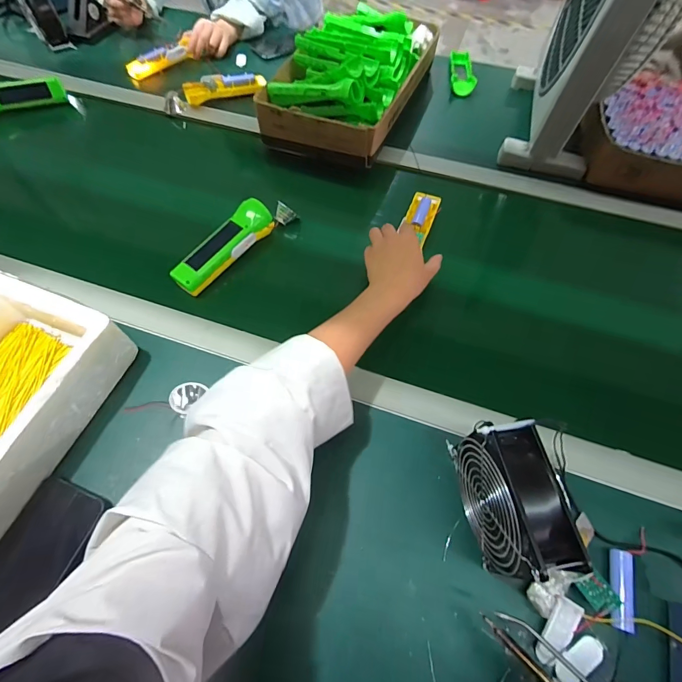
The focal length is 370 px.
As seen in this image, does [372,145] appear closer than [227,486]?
No

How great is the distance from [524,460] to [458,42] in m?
2.655

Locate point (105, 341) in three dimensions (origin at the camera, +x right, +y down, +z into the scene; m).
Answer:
(-0.262, 0.001, 0.410)

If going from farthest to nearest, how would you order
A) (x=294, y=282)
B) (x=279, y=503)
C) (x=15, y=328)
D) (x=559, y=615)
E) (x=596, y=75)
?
(x=294, y=282), (x=596, y=75), (x=15, y=328), (x=559, y=615), (x=279, y=503)

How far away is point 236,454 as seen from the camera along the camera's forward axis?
0.270m

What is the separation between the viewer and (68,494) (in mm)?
397

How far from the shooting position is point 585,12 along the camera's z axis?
19.56 inches

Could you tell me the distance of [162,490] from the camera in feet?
0.761

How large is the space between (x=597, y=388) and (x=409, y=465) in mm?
639

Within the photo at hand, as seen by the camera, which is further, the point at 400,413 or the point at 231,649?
the point at 400,413

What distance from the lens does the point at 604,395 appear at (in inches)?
31.48

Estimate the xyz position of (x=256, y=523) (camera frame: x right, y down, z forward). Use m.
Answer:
(-0.058, 0.125, 0.254)

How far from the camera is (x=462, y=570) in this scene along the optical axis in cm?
36.7

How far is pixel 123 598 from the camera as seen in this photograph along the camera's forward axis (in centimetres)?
18.1

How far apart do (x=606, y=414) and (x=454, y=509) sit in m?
0.599

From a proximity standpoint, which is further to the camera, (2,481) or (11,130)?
(11,130)

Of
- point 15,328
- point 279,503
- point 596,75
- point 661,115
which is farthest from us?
point 661,115

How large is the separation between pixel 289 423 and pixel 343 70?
1.911 ft

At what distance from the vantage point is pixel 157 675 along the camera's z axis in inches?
6.80

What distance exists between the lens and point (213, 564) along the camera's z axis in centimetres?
22.3

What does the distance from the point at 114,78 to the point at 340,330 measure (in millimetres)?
992

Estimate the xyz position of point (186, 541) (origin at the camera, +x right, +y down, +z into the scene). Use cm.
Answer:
(-9.0, 11.7, 21.7)

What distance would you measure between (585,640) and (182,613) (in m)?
0.365
